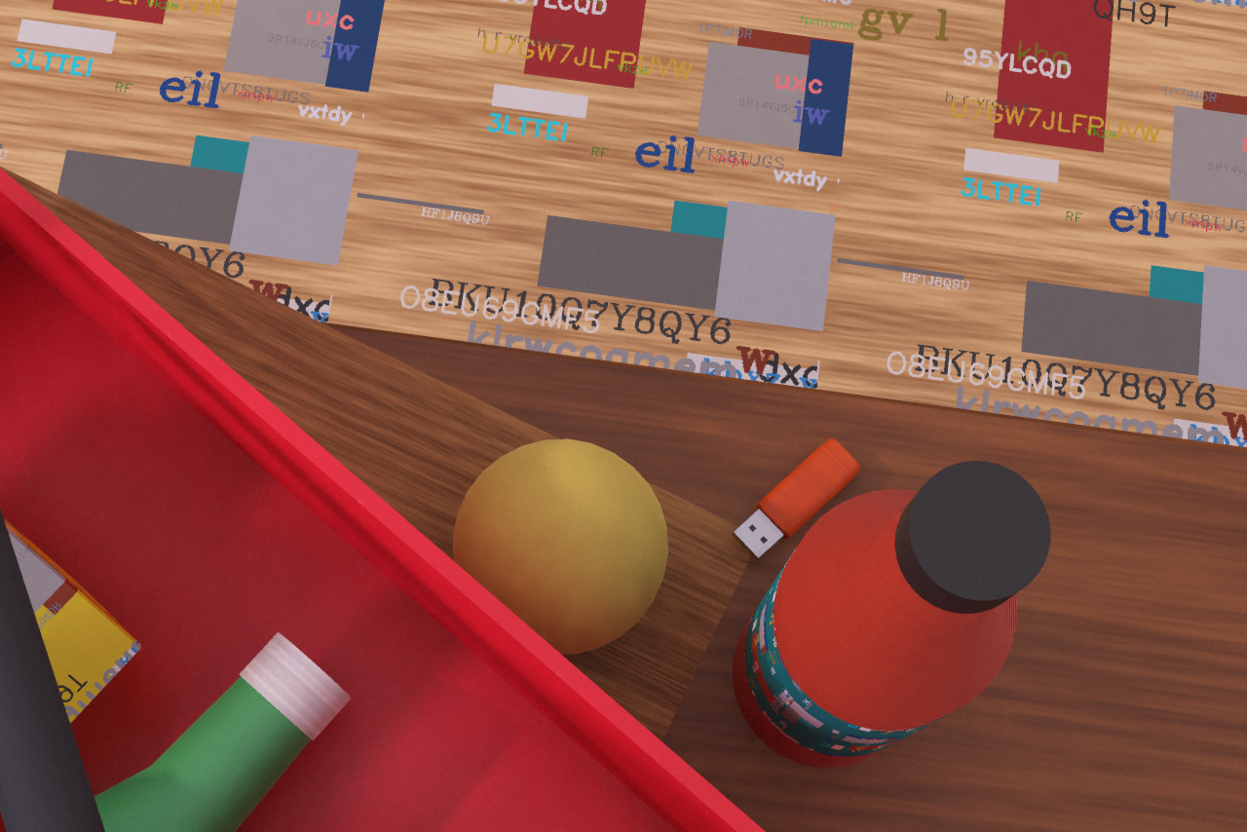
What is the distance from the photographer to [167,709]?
62.0cm

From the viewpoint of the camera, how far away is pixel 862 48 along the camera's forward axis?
4.495 feet

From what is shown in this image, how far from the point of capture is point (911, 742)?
0.630 m

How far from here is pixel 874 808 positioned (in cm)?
62.4

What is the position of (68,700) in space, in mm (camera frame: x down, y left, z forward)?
(82, 159, 563)

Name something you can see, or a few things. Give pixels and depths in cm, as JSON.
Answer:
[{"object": "ball", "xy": [565, 541], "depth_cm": 57.4}, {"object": "bottle", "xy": [890, 614], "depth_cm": 45.2}]

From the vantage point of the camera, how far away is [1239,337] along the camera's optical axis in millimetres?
1326

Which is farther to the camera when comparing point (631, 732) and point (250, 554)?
point (250, 554)

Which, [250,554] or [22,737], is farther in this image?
[250,554]

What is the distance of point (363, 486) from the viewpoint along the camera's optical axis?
521mm

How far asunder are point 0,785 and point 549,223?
0.890 m

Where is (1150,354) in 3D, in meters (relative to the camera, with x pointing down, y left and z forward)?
(-0.042, -0.355, 1.321)

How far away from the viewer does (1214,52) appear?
4.530 feet

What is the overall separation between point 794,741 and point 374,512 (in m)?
0.154

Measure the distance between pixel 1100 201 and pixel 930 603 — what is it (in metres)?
0.978

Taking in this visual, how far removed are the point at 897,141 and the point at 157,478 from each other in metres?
0.819

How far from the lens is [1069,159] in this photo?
1.355 m

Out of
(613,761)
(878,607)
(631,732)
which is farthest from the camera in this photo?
(613,761)
